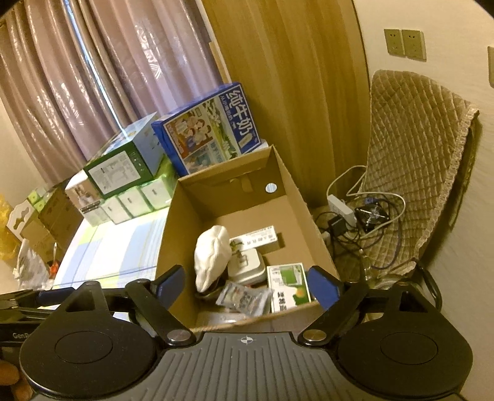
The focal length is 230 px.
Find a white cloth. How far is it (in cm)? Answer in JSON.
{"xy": [212, 254], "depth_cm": 33.0}
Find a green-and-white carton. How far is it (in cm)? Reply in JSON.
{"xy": [288, 287], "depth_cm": 31.3}
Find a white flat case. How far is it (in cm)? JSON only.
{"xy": [249, 266], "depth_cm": 35.9}
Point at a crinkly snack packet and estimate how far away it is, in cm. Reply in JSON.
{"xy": [244, 297], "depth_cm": 31.4}
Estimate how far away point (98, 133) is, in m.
1.41
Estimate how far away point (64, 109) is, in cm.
119.5
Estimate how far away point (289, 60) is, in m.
0.62
